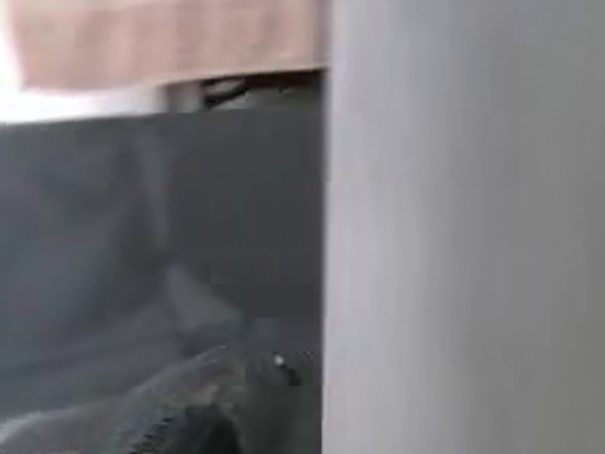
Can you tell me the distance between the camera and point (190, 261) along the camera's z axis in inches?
12.90

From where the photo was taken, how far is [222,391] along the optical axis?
0.08 meters

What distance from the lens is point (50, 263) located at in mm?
324

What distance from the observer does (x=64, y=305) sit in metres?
0.30

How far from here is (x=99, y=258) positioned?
12.90 inches

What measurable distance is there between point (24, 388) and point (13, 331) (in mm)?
32

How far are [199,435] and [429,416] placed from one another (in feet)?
0.08

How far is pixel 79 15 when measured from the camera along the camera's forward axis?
0.99m

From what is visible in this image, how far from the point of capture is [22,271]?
1.051 feet

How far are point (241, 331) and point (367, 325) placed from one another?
0.770 ft

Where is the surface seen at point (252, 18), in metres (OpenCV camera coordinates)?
(-0.056, -0.249, 1.070)

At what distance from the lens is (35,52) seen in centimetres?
99.4

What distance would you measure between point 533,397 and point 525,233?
1.1 centimetres

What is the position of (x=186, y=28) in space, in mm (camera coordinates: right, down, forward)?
(-130, -230, 1053)

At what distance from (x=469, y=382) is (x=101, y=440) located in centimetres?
3.5

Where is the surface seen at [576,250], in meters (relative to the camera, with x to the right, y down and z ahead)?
(0.016, 0.001, 0.050)

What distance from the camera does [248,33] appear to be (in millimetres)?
1079
